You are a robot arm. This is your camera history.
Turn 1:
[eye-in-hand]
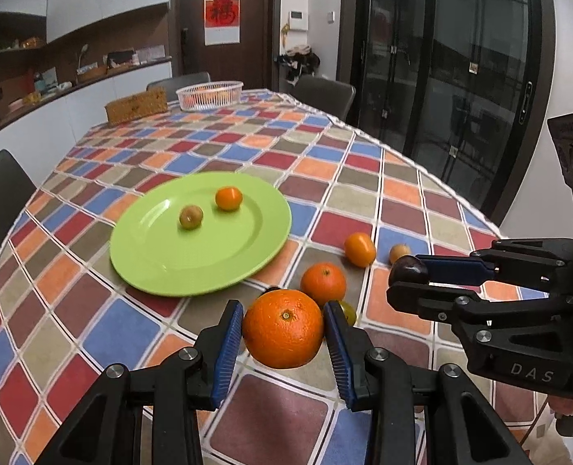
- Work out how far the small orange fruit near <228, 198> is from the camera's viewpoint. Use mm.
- Approximately 303mm.
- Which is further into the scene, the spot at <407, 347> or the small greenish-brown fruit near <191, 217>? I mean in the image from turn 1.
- the small greenish-brown fruit near <191, 217>
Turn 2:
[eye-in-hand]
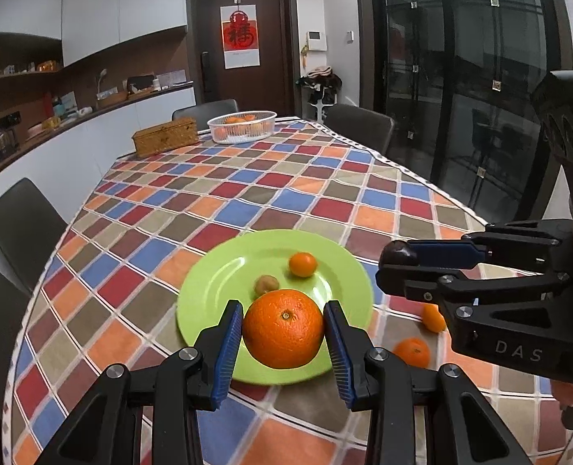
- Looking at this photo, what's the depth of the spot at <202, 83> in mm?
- I'd estimate 1929mm.
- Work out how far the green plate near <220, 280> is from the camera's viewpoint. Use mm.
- The green plate near <220, 280> sits about 304mm away.
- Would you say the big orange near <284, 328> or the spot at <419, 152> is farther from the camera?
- That's the spot at <419, 152>.
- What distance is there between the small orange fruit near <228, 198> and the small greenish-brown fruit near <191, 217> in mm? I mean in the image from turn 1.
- Straight line: 52mm.
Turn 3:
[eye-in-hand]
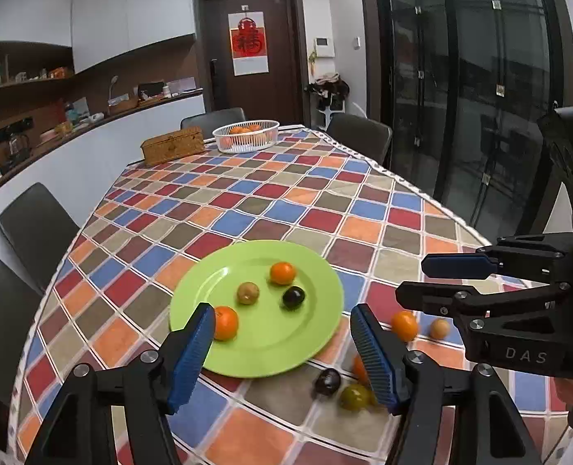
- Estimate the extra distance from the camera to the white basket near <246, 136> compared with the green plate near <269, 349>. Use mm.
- Around 592mm, I think.
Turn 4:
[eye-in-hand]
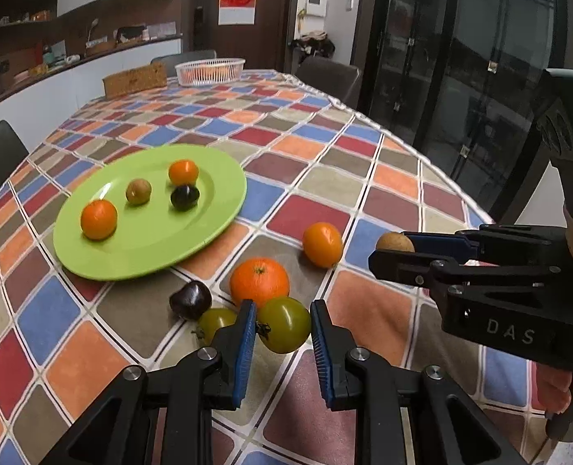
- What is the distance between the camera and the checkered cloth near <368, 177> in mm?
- It's 323mm away.
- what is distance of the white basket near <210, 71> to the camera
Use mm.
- The depth is 730mm.
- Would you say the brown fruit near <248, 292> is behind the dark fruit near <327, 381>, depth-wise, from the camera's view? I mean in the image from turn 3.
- Yep.
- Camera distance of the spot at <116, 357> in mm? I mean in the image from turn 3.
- Close to 245mm.
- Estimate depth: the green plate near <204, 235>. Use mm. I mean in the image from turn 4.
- 195mm.
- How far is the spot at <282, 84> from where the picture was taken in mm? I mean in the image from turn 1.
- Depth: 2121mm.
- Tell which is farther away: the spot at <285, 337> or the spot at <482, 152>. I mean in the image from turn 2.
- The spot at <482, 152> is farther.
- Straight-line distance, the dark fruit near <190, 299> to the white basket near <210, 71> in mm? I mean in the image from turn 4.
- roughly 868mm
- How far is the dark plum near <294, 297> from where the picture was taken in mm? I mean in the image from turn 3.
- Close to 295mm.
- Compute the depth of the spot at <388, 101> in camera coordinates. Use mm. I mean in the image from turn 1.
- Roughly 1536mm from the viewpoint.
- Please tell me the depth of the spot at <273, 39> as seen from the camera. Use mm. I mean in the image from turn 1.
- Roughly 1863mm.
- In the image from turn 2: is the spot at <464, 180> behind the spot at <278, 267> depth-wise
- Yep.
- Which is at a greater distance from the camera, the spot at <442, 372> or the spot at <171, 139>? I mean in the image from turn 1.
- The spot at <171, 139>, I'd say.
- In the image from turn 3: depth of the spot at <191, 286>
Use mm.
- Looks like 328mm.
